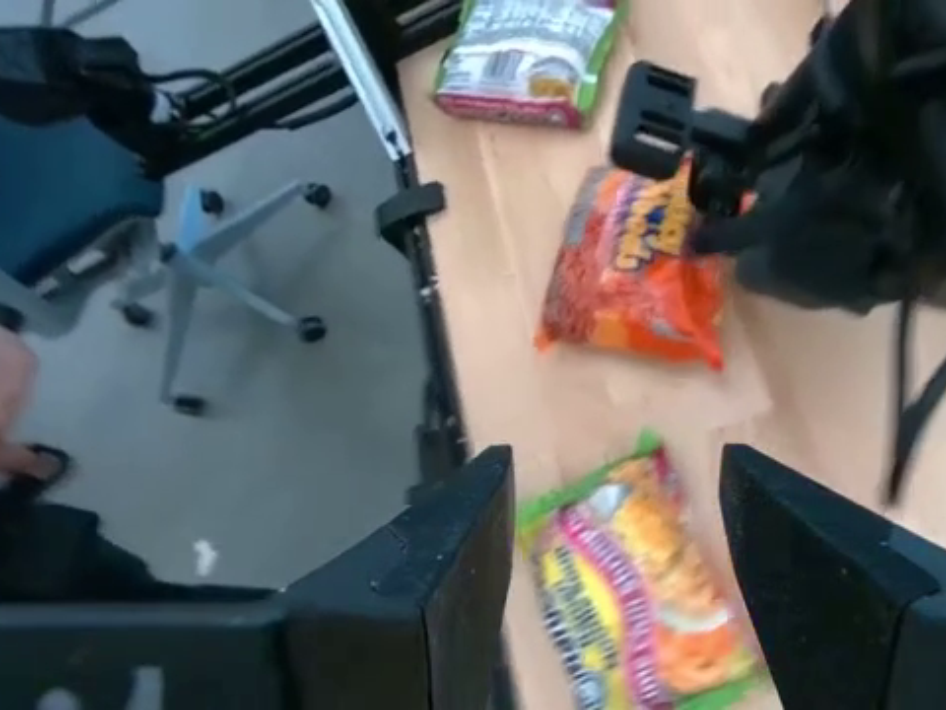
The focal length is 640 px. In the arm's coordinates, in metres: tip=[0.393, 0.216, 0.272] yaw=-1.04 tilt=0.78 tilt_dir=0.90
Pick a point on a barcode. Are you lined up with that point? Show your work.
Barcode: pixel (501, 68)
Spot straight below the gripper: (750, 558)
Offset right in the image ~ -0.146 m
Offset up in the image ~ 0.356 m
Image right, in the arm's axes = (cos(yaw), sin(yaw)) = (cos(-1.04), sin(-1.04)) = (0.506, -0.862)
Image up, in the arm's axes = (-sin(yaw), cos(yaw)) = (0.862, 0.506)
Move = offset right * image right + offset up * image up = -0.146 * (0.506, -0.862) + 0.356 * (0.862, 0.506) = (0.233, 0.306) m
New position = tip + move = (0.393, 0.216) + (0.233, 0.306) = (0.626, 0.522) m
Distance to move = sqrt(0.233**2 + 0.306**2) = 0.385 m
Lined up (within 0.02 m)? 0.385 >= 0.02, so no
